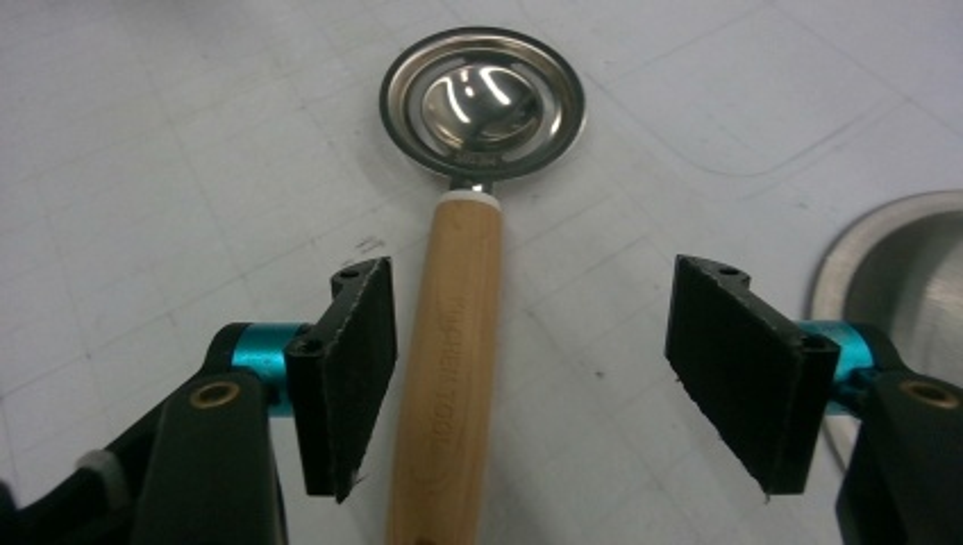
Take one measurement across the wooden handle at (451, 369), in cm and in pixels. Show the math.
Actual span ≈ 2.3 cm
Edge pixels: (406, 365), (492, 374)
Apparent span = √((492 − 406)² + (374 − 365)²) = 86 px
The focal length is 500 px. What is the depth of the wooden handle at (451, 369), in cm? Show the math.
Depth = focal length × actual span / apparent span = 500 × 2.3 / 86 = 13.4 cm
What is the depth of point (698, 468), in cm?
13.2
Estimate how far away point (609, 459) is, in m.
0.133
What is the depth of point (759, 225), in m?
0.167
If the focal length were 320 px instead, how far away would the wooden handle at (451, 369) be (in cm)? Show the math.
Depth = focal length × actual span / apparent span = 320 × 2.3 / 86 = 8.6 cm
